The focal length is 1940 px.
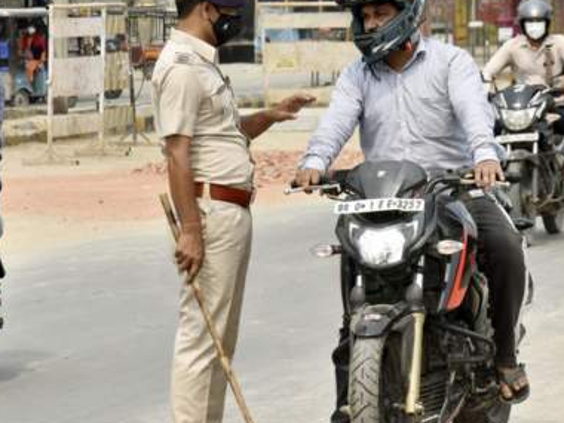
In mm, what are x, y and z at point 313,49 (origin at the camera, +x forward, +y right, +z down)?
(28996, 477, -2419)

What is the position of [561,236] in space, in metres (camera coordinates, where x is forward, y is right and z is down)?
(13.97, 2.02, 0.18)

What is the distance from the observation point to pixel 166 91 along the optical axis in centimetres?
639

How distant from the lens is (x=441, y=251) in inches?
244

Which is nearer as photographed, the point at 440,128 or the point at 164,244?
the point at 440,128

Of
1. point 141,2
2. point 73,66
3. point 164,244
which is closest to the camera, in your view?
point 164,244

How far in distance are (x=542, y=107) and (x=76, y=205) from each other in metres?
5.01

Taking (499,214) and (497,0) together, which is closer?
(499,214)

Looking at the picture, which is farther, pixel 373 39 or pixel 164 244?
pixel 164 244

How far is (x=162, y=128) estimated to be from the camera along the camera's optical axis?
6368 millimetres

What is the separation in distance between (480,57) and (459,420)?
44.5 metres

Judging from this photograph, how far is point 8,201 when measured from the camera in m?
17.2

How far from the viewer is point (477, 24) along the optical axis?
4510 cm

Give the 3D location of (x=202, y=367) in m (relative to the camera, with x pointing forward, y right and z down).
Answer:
(6.49, -0.26, 0.52)

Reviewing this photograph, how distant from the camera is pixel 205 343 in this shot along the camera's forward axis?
650 centimetres

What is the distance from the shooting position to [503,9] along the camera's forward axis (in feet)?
217

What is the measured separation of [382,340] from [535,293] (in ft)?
17.2

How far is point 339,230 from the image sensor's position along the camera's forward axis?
6244 millimetres

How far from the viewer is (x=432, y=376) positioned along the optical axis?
21.1 ft

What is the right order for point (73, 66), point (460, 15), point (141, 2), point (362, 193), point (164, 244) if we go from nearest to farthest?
point (362, 193) → point (164, 244) → point (73, 66) → point (141, 2) → point (460, 15)

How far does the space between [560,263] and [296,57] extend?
1688cm

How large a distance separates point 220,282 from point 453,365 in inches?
32.5

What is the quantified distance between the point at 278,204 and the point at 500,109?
3.81 metres
